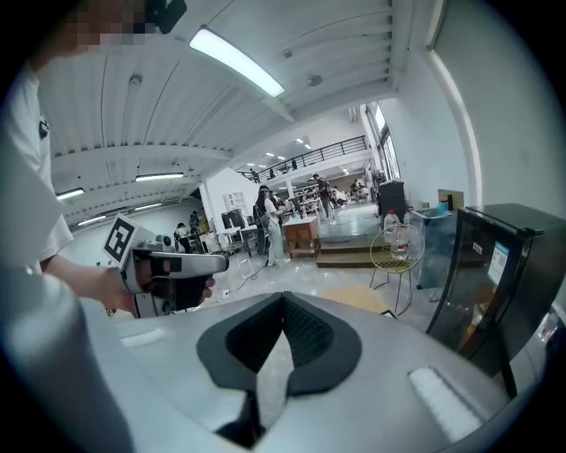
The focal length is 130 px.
By what amount is pixel (174, 192) deeper than pixel (393, 134), in feet?

My estimate is 8.3 ft.

How far into the scene is pixel (383, 131), counting from the camera, in feet?

Close to 11.0 ft.

Which one's further back, pixel (393, 298) or pixel (238, 257)?

Looks like pixel (238, 257).

distance from pixel (383, 131) to pixel (391, 230), in feet?

Close to 13.4 ft.

